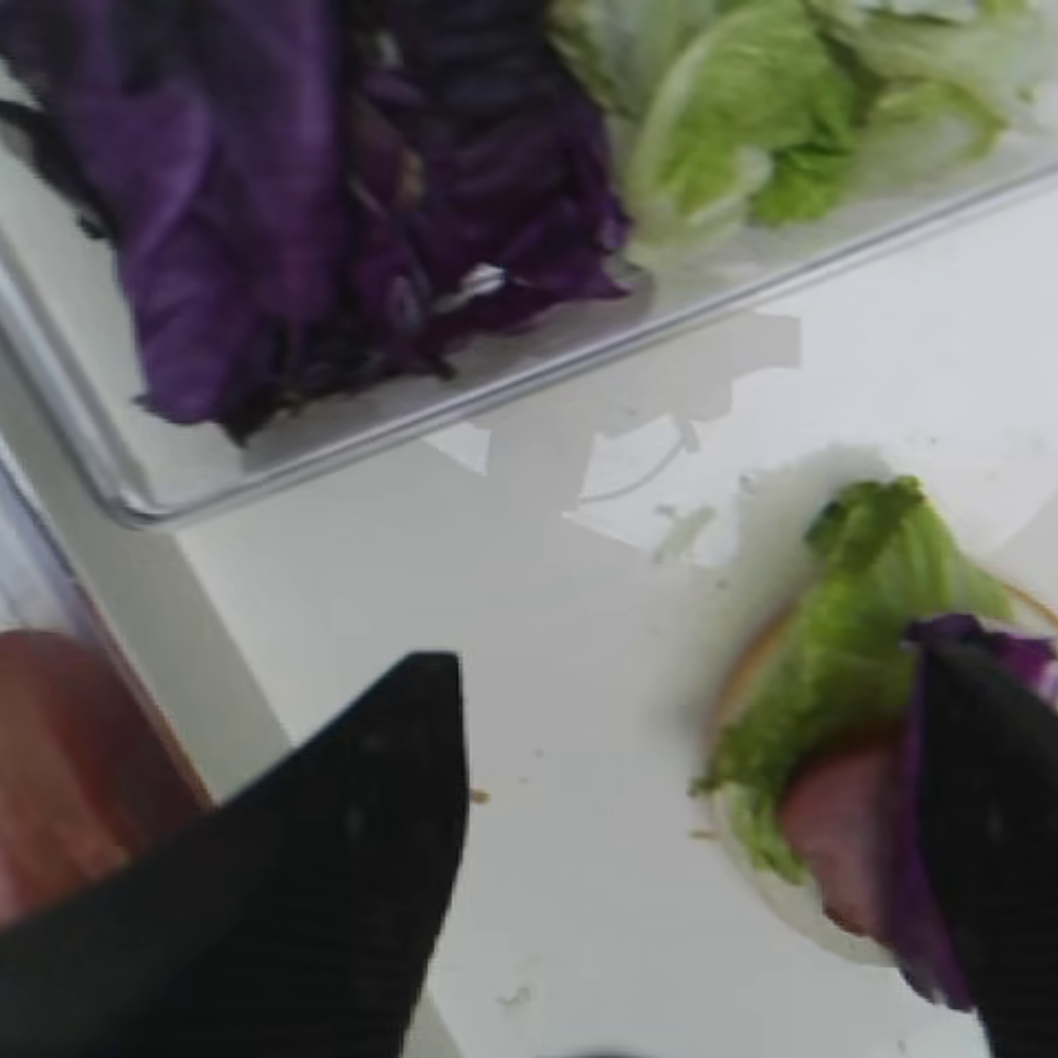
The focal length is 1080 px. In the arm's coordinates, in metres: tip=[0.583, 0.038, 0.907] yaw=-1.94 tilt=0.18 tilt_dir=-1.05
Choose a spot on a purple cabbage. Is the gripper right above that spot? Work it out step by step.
Purple cabbage: pixel (918, 931)
Going straight down, the gripper lands at: (626, 486)
Gap right in the picture ≈ 0.056 m
Gap up in the picture ≈ -0.088 m
Picture right, in the arm's axes = (cos(yaw), sin(yaw)) = (cos(-1.94), sin(-1.94)) = (-0.361, -0.933)
Picture up, in the arm's axes = (-sin(yaw), cos(yaw)) = (0.933, -0.361)
Move = gap right × picture right + gap up × picture up = 0.056 × (-0.361, -0.933) + (-0.088) × (0.933, -0.361) = (-0.102, -0.020) m
Goal = tip + move = (0.583, 0.038) + (-0.102, -0.020) = (0.481, 0.018) m
Distance to move = √((-0.102)² + (-0.020)²) = 0.104 m
Lined up (within 0.02 m)? 0.104 ≥ 0.02, so no
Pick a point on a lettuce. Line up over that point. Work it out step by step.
Lettuce: pixel (893, 571)
Going straight down, the gripper lands at: (626, 486)
Gap right in the picture ≈ 0.051 m
Gap up in the picture ≈ -0.012 m
Picture right, in the arm's axes = (cos(yaw), sin(yaw)) = (cos(-1.94), sin(-1.94)) = (-0.361, -0.933)
Picture up, in the arm's axes = (-sin(yaw), cos(yaw)) = (0.933, -0.361)
Move = gap right × picture right + gap up × picture up = 0.051 × (-0.361, -0.933) + (-0.012) × (0.933, -0.361) = (-0.030, -0.043) m
Goal = tip + move = (0.583, 0.038) + (-0.030, -0.043) = (0.553, -0.005) m
Distance to move = √((-0.030)² + (-0.043)²) = 0.052 m
Lined up already (within 0.02 m)? 0.052 ≥ 0.02, so no
